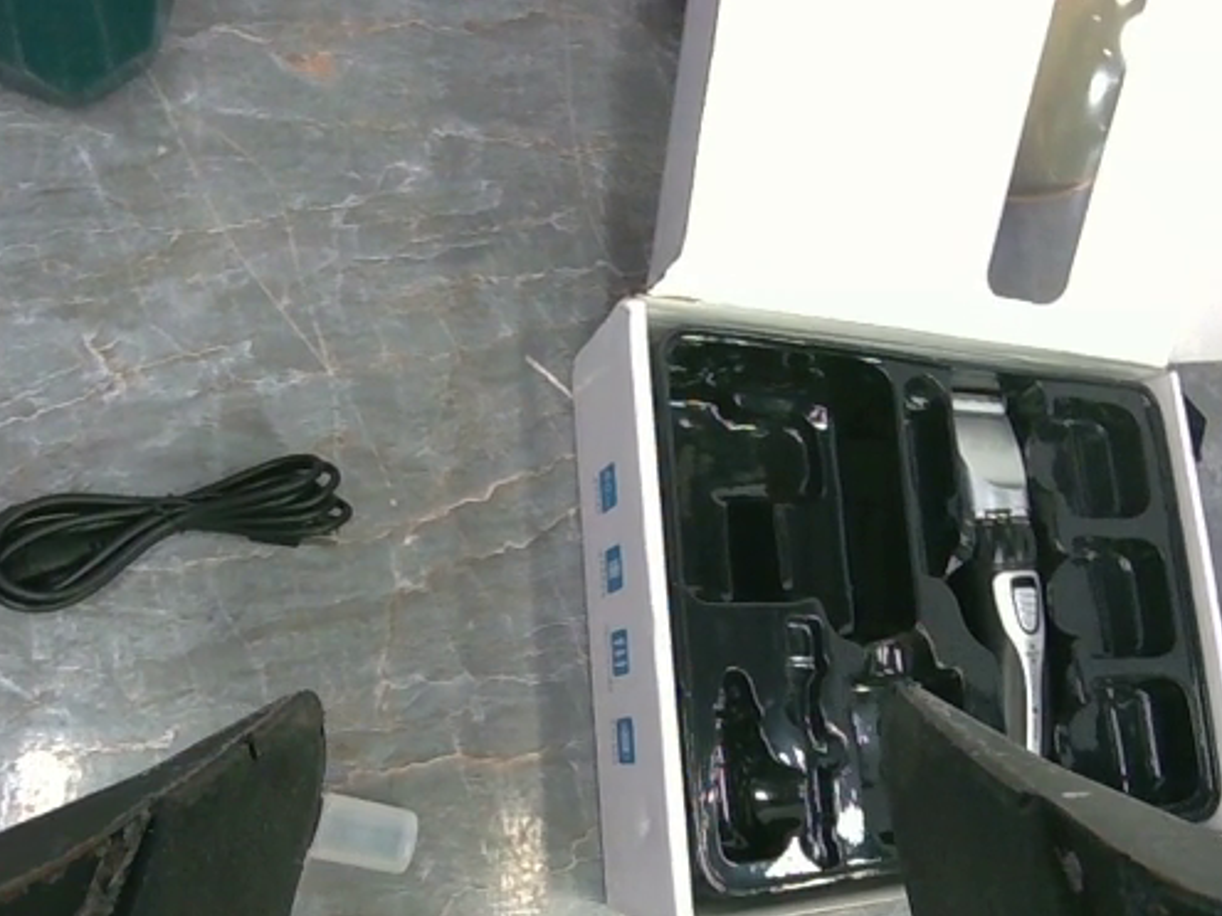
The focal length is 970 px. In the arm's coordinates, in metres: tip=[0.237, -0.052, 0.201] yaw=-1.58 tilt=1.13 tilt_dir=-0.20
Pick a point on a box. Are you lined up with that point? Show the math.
Box: at (847, 129)
Spot straight below the gripper: (388, 755)
Offset right in the image ≈ 0.127 m
Offset up in the image ≈ 0.207 m
Image right, in the arm's axes = (cos(yaw), sin(yaw)) = (cos(-1.58), sin(-1.58)) = (-0.009, -1.000)
Image up, in the arm's axes = (-sin(yaw), cos(yaw)) = (1.000, -0.009)
Move = offset right × image right + offset up × image up = 0.127 × (-0.009, -1.000) + 0.207 × (1.000, -0.009) = (0.206, -0.129) m
New position = tip + move = (0.237, -0.052) + (0.206, -0.129) = (0.443, -0.181) m
Length of the move = √(0.206² + (-0.129)²) = 0.243 m
Lined up (within 0.02 m)? 0.243 ≥ 0.02, so no
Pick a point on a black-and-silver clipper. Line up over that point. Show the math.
Black-and-silver clipper: at (1001, 586)
Spot straight below the gripper: (388, 755)
Offset right in the image ≈ 0.228 m
Offset up in the image ≈ 0.067 m
Image right, in the arm's axes = (cos(yaw), sin(yaw)) = (cos(-1.58), sin(-1.58)) = (-0.009, -1.000)
Image up, in the arm's axes = (-sin(yaw), cos(yaw)) = (1.000, -0.009)
Move = offset right × image right + offset up × image up = 0.228 × (-0.009, -1.000) + 0.067 × (1.000, -0.009) = (0.065, -0.229) m
New position = tip + move = (0.237, -0.052) + (0.065, -0.229) = (0.302, -0.281) m
Length of the move = √(0.065² + (-0.229)²) = 0.238 m
Lined up before moving (within 0.02 m)? 0.238 ≥ 0.02, so no
